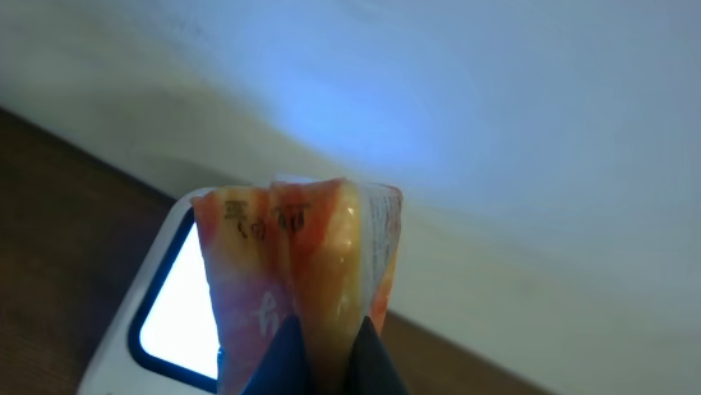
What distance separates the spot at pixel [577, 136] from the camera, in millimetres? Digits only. 189
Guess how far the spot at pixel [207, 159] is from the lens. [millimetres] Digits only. 262
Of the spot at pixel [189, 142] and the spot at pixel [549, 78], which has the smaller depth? spot at pixel [549, 78]
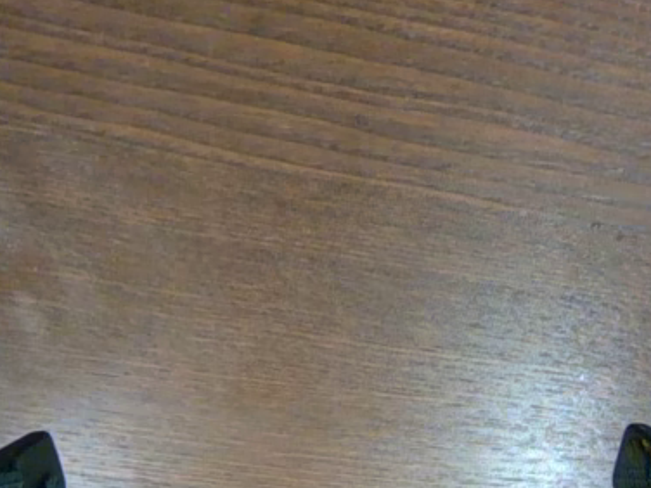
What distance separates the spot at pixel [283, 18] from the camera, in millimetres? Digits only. 148
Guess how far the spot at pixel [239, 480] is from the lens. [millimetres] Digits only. 209
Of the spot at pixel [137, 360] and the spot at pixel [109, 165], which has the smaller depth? spot at pixel [109, 165]
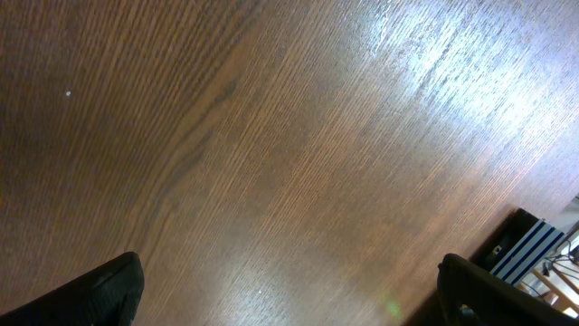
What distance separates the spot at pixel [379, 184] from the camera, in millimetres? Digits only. 251
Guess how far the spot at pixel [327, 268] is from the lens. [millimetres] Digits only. 280
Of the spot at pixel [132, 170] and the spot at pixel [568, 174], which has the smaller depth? spot at pixel [132, 170]
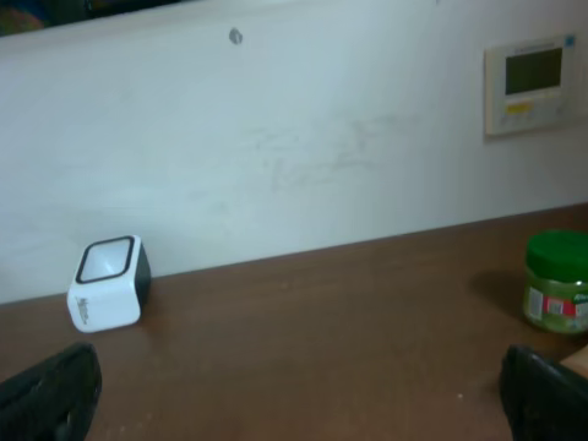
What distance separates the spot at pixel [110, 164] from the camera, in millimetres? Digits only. 597
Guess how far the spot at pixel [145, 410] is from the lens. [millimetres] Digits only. 383
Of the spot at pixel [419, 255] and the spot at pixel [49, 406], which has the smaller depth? spot at pixel [49, 406]
